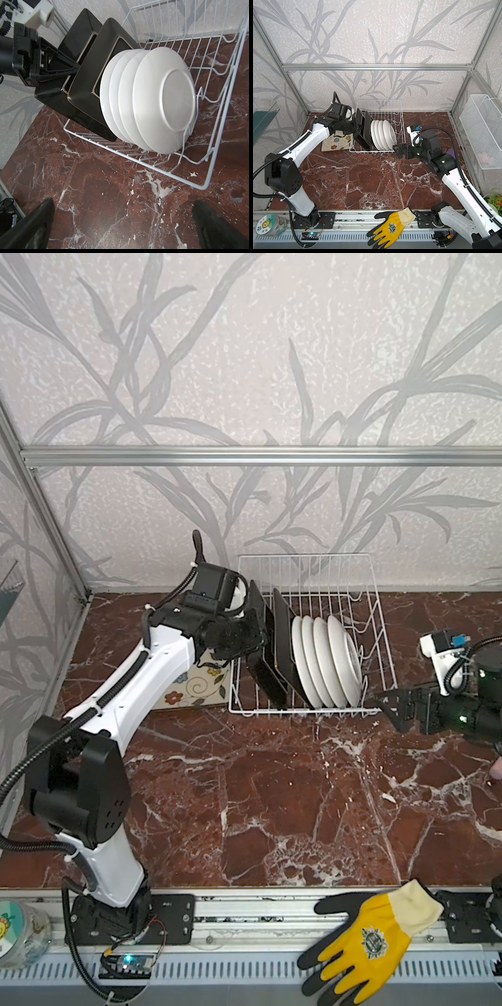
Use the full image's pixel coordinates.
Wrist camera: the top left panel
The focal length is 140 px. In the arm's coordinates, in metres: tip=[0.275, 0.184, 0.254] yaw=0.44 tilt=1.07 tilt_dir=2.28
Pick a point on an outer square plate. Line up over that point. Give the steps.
Outer square plate: at (78, 32)
Where the gripper would land: (173, 212)
Error right in the picture ≈ -0.098 m
Error up in the picture ≈ 0.302 m
Picture right, in the arm's axes = (cos(yaw), sin(yaw)) = (cos(0.44), sin(0.44)) = (0.905, 0.426)
Picture up, in the arm's axes = (-sin(yaw), cos(yaw)) = (-0.426, 0.905)
Move = error right * picture right + error up * picture up = -0.098 * (0.905, 0.426) + 0.302 * (-0.426, 0.905) = (-0.217, 0.232) m
Goal = tip + move = (0.275, 0.184) + (-0.217, 0.232) = (0.058, 0.416) m
Distance to move = sqrt((-0.217)^2 + 0.232^2) = 0.318 m
Already lined up (within 0.02 m)? 0.318 >= 0.02, so no
